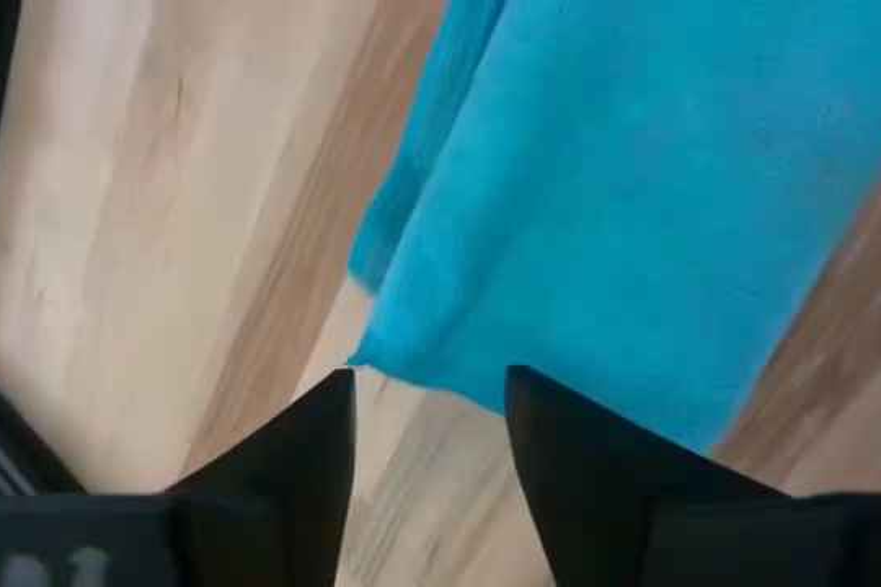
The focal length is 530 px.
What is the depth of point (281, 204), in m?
0.190
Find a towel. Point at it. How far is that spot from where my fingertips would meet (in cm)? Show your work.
Where the fingertips would meet: pixel (427, 390), depth ≈ 11.0 cm
Towel: pixel (651, 137), depth ≈ 13.0 cm
Forward = object depth - fingertip depth = 13.0 - 11.0 = 2.0 cm
Right of the fingertips ≈ 5.8 cm
Down from the fingertips ≈ -5.9 cm
Straight-line distance = √(forward² + right² + down²) = √(2.0² + 5.8² + (-5.9)²) = 8.5 cm
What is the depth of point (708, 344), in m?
0.129
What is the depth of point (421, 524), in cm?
17.3
